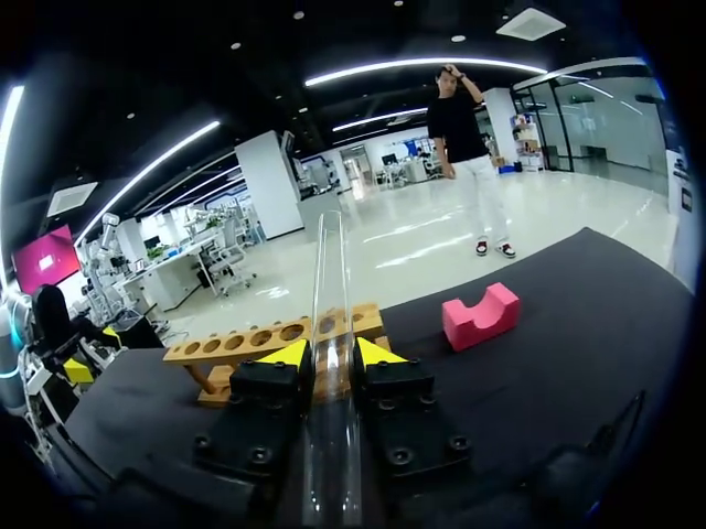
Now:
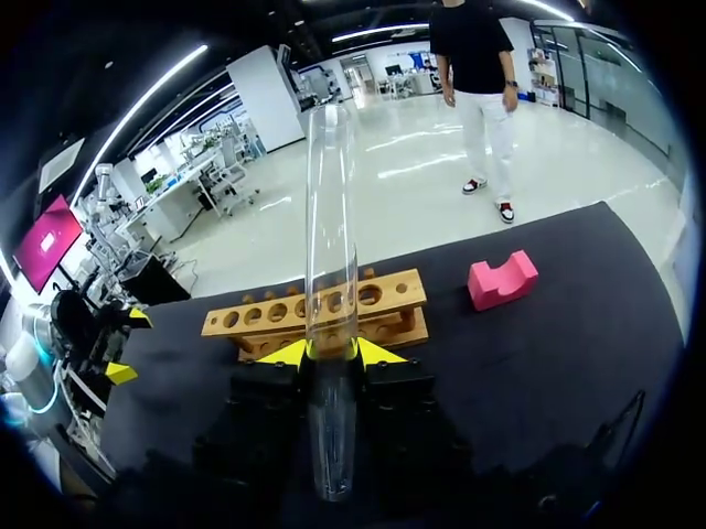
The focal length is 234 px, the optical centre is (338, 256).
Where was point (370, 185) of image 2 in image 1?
[364, 274]
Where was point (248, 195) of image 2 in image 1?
[245, 278]
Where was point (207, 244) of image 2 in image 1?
[201, 320]
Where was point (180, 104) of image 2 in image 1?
[189, 177]
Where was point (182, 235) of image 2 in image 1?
[177, 307]
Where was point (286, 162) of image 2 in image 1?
[284, 251]
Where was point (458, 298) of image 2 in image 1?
[435, 343]
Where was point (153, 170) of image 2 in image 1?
[157, 237]
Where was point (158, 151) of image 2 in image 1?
[163, 220]
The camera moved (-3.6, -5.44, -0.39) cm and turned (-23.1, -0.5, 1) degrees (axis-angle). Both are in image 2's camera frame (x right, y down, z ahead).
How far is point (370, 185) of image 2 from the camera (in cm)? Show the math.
In image 1: (364, 274)
Lens distortion: small
Without the rotation = (364, 274) rotated by (23.1, 0.5, -1) degrees = (367, 176)
Parallax in y = 176 - 185 = -9 px, too small to triangulate
Estimated depth ≈ 221.3 cm
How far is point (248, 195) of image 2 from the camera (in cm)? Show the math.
In image 1: (245, 278)
Lens distortion: too large to triangulate
Estimated depth ≈ 298.7 cm
